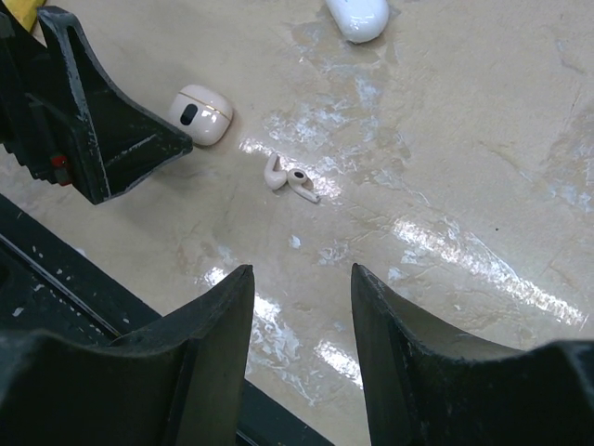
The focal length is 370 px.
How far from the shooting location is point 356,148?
11.11 inches

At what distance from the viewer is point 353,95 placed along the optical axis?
0.952 ft

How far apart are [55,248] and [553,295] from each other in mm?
409

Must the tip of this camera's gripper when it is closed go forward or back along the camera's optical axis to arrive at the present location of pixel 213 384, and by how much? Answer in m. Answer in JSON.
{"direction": "back", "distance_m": 0.064}

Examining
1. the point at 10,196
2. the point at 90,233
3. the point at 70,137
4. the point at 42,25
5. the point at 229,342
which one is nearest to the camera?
the point at 229,342

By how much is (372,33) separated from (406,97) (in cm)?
5.6

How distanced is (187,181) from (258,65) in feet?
0.389

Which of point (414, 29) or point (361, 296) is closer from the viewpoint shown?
point (361, 296)

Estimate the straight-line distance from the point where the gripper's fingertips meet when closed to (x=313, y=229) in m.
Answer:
0.132

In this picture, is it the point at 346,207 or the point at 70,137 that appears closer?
the point at 70,137

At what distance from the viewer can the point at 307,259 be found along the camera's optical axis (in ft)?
0.908

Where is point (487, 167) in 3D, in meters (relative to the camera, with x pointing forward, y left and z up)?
(0.256, -0.129, 0.043)

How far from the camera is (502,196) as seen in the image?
0.250 m

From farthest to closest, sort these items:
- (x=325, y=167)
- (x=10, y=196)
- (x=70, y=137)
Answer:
(x=10, y=196)
(x=325, y=167)
(x=70, y=137)

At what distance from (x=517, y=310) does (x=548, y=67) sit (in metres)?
0.173

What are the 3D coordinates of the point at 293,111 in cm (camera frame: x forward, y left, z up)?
(30.1, 0.9, 9.6)

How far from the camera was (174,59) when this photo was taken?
34.1cm

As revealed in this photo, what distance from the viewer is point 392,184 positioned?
0.271 m

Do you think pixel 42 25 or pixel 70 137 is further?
pixel 70 137

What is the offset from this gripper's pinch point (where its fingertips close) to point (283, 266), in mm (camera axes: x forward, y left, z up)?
(131, 15, -11)

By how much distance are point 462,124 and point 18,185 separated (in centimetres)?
41.7

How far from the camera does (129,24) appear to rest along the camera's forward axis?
0.363 meters

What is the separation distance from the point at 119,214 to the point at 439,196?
0.891 feet

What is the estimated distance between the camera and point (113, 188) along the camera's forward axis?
23.0 cm

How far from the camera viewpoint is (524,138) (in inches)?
9.96

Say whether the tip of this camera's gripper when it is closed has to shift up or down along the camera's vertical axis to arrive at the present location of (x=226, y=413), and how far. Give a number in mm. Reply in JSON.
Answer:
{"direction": "down", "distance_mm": 33}

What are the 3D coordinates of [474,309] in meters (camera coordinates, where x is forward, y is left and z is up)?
(0.243, -0.114, -0.054)
